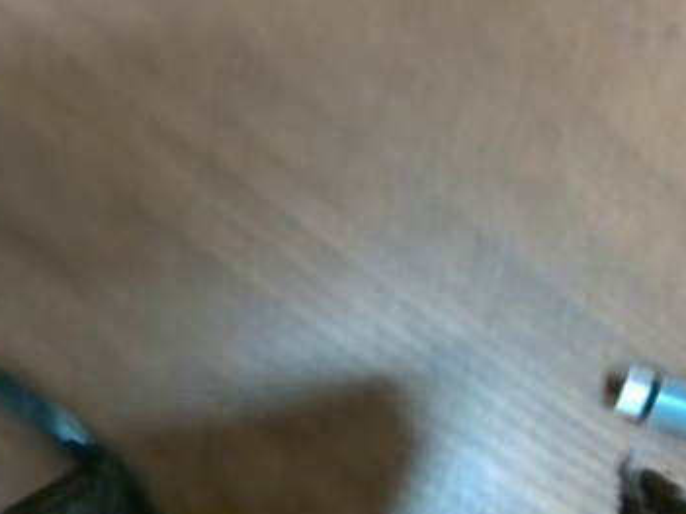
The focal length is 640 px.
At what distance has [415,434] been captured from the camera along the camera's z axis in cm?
13.4

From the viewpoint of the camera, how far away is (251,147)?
0.442ft

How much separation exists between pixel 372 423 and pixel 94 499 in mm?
61

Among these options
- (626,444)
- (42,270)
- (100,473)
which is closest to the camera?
(100,473)

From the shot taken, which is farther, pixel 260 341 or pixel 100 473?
pixel 260 341

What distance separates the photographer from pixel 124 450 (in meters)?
0.120

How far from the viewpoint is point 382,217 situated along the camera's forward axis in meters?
0.139

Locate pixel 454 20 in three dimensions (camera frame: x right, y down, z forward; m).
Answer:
(0.027, -0.056, 0.151)

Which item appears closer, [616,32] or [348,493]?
[348,493]

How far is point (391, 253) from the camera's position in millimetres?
139

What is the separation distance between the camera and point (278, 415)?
0.128 metres

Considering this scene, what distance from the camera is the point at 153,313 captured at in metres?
0.125

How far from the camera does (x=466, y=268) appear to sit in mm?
142

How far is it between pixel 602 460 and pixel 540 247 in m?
0.052

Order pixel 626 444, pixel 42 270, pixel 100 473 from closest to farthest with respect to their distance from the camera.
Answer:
pixel 100 473
pixel 42 270
pixel 626 444

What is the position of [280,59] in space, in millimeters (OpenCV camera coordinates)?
(-13, -43, 139)

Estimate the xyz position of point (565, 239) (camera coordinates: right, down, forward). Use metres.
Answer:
(0.054, -0.004, 0.150)

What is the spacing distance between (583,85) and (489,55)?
27mm

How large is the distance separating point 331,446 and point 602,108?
0.107 meters

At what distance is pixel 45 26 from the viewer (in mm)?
128

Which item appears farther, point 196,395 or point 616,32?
point 616,32

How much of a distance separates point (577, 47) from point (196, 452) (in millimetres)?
131

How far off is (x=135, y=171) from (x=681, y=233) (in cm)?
13.2
